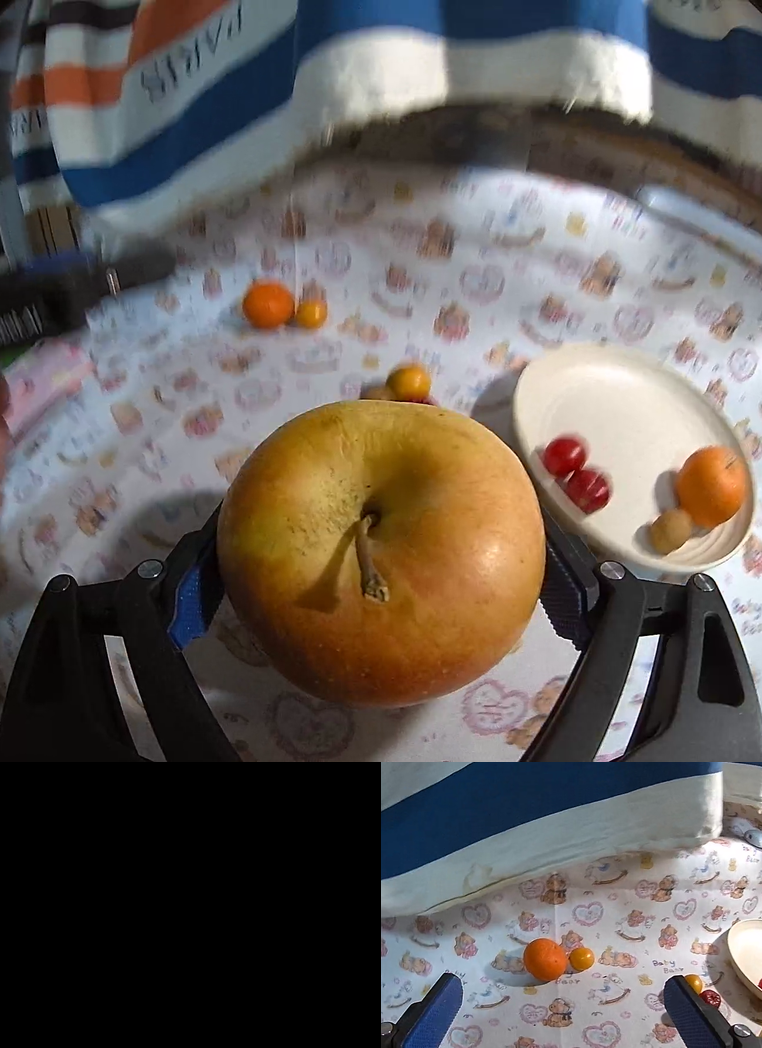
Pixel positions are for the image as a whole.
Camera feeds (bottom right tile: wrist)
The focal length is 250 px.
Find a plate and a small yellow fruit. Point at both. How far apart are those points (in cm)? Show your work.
Plate: pixel (761, 946), depth ~ 28.7 cm
Small yellow fruit: pixel (581, 959), depth ~ 28.4 cm
Difference across the image ~ 28.2 cm
Depth difference = 28.7 - 28.4 = 0.3 cm
Straight-line distance = sqrt(difference across the image**2 + depth difference**2) = sqrt(28.2**2 + 0.3**2) = 28.2 cm
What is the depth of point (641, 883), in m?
0.280
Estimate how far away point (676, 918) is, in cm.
31.1
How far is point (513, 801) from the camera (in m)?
0.182
